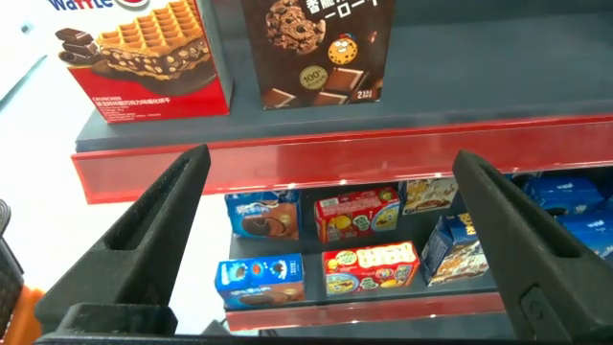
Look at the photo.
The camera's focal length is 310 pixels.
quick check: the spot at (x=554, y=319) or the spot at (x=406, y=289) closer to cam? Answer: The spot at (x=554, y=319)
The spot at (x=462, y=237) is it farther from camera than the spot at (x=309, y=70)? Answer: Yes
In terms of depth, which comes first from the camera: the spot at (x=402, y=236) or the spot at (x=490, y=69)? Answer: The spot at (x=490, y=69)
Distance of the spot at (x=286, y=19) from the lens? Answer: 7.4 inches
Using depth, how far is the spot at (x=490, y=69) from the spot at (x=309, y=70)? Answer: 6.4 inches
